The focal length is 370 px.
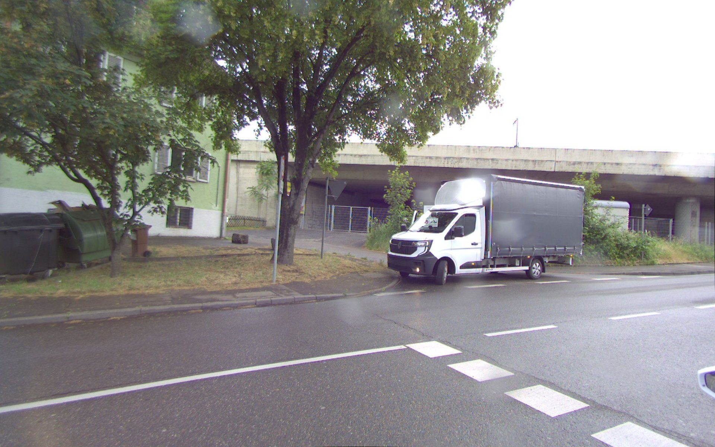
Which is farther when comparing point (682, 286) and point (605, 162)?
point (605, 162)

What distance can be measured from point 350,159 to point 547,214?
20201 mm

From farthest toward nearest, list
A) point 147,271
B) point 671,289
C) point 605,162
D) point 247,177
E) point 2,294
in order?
1. point 247,177
2. point 605,162
3. point 671,289
4. point 147,271
5. point 2,294

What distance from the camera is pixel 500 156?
1148 inches

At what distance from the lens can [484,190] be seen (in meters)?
11.3

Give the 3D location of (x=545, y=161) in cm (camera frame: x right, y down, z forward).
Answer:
(1453, -488, 2870)

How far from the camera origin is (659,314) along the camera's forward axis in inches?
268

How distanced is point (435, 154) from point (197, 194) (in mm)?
19121

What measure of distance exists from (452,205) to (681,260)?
16.2 m

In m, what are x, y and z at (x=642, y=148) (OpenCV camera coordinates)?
(21.41, -5.62, 27.79)

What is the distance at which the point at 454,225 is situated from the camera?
10.6 metres

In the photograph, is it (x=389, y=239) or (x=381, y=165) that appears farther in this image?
(x=381, y=165)

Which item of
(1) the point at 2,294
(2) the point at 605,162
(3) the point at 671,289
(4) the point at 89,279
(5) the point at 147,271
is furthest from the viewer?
(2) the point at 605,162

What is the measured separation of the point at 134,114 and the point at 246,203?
26389 millimetres

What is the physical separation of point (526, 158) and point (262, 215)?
2228 cm

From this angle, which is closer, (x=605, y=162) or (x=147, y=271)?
(x=147, y=271)

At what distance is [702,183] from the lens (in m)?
29.5

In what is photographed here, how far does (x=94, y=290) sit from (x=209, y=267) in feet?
9.82

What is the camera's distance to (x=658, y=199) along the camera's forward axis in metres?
36.4

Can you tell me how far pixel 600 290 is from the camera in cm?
950

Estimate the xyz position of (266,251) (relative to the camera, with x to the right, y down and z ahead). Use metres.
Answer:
(-3.23, 0.84, 12.60)

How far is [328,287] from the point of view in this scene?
886 cm

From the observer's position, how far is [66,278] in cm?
806
